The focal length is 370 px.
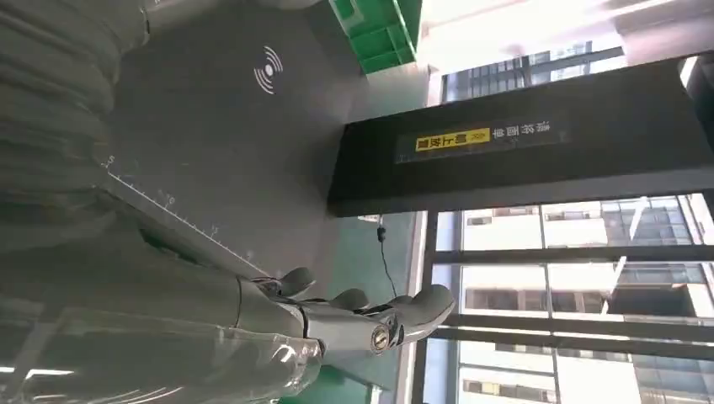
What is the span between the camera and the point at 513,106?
17.26 inches

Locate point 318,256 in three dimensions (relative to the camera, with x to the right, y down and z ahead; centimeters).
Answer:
(-5.1, 6.8, 47.9)

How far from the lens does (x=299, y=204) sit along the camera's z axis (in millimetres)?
437

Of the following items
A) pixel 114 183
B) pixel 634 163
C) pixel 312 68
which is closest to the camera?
pixel 114 183

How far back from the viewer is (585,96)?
0.40 metres

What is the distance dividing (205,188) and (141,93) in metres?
0.09

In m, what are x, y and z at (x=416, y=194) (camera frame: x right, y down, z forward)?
(0.070, -0.012, 0.437)

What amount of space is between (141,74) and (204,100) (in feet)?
0.19

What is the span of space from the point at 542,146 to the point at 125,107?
0.39 m

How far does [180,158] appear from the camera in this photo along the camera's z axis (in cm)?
28.2

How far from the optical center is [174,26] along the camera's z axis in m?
0.28

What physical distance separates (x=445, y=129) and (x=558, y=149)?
0.438 ft

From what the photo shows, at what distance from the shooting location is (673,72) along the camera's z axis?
1.229 feet

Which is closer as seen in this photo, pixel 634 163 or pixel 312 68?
pixel 634 163

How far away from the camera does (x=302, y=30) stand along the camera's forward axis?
45.5cm

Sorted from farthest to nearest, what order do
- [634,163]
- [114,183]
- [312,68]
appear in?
[312,68]
[634,163]
[114,183]

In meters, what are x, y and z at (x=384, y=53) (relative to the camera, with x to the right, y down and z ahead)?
(0.046, -0.260, 0.624)

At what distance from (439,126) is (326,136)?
15.2cm

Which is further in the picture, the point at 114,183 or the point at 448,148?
the point at 448,148

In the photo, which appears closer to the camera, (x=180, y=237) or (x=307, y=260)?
(x=180, y=237)

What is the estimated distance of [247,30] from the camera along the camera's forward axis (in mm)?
356

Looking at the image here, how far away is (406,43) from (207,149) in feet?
1.39

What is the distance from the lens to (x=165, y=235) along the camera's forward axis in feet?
0.88
